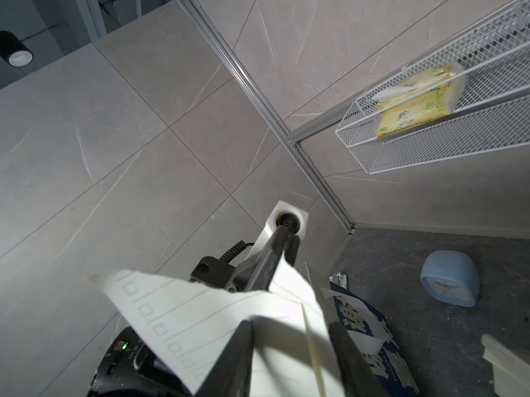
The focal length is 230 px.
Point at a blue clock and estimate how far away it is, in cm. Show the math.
Position in the image: (448, 276)
Edges: (444, 302), (459, 251)
Apparent span = sqrt((459 - 444)^2 + (302 - 251)^2) = 53 px
True span: about 10.8 cm
Depth = focal length * true span / apparent span = 230 * 10.8 / 53 = 46.9 cm
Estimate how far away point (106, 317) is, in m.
0.57
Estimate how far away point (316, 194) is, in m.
0.90
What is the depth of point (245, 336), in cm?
7.9
